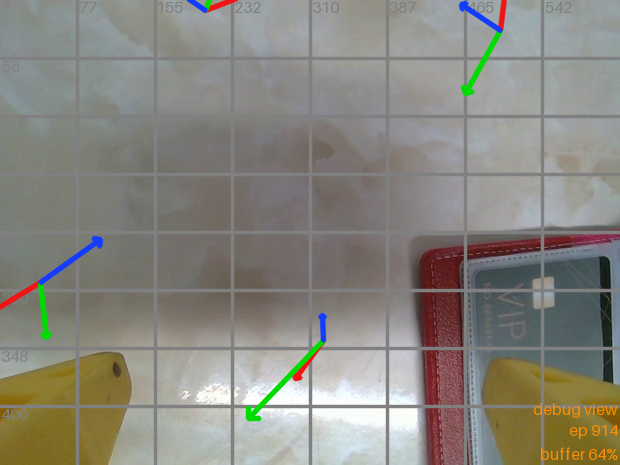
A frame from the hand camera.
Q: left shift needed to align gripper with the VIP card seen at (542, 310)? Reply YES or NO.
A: NO
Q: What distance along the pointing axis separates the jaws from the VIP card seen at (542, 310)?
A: approx. 39 millimeters
